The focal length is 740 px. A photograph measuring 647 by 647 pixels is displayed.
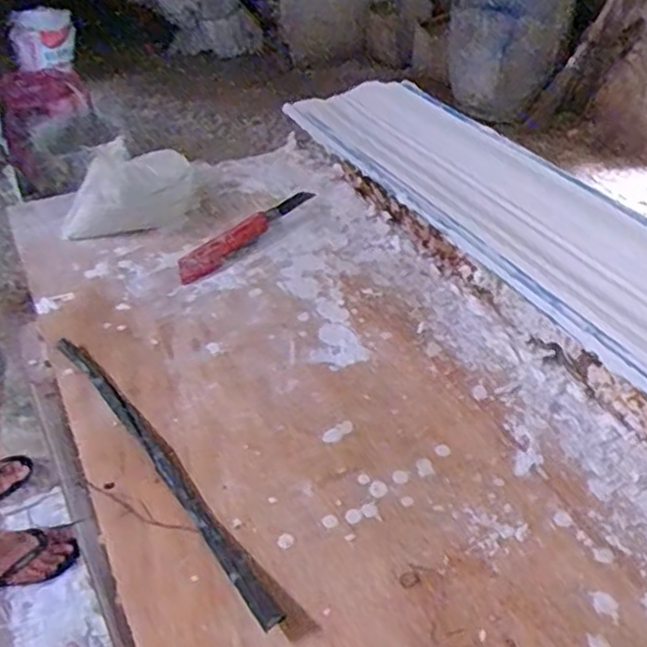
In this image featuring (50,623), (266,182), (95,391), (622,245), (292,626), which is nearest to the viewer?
(292,626)

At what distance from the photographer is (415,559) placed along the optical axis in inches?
19.63

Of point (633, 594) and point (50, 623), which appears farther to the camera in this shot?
point (50, 623)

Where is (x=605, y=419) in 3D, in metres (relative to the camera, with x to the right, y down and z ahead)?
(0.227, 0.078, 0.592)

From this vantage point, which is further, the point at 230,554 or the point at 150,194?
the point at 150,194

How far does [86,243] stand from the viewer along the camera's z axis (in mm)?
833

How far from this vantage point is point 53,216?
0.871 meters

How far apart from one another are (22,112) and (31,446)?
4.629 ft

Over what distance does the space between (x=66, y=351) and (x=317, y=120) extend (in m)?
0.496

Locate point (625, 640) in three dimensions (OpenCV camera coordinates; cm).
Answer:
(18.4, 19.3, 45.2)

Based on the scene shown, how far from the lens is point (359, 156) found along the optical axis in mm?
857

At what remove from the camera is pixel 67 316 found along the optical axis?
2.375 ft

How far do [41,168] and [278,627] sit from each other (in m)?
2.316

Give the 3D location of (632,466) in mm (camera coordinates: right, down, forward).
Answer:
(232, 108, 553)

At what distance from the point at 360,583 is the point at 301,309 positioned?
0.304 meters

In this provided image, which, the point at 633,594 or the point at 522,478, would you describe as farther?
the point at 522,478

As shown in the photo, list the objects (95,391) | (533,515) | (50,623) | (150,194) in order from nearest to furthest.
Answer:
1. (533,515)
2. (95,391)
3. (150,194)
4. (50,623)

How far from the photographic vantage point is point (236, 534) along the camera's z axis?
0.514 metres

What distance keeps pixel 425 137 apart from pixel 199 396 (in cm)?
47.8

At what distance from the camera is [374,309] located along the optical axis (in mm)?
719

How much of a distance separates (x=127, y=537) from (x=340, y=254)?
39.1 cm

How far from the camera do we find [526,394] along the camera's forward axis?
0.619 m

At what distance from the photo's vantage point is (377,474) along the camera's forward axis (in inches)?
21.85
